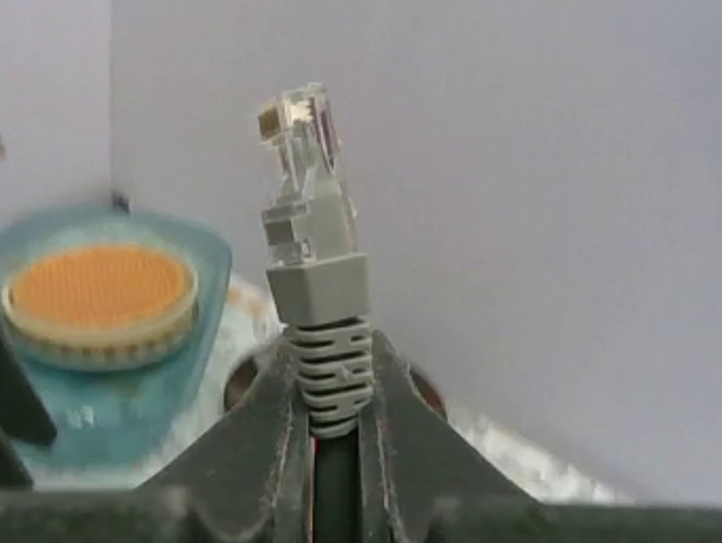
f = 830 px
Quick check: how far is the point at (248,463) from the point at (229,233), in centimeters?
Best guess: 97.8 cm.

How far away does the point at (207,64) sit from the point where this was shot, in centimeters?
Around 97.0 cm.

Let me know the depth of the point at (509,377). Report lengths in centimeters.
I'd estimate 87.2 cm.

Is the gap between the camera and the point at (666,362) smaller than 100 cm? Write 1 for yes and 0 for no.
1

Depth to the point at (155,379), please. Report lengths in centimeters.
84.6 cm from the camera.

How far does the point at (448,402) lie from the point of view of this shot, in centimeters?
91.0 cm from the camera.

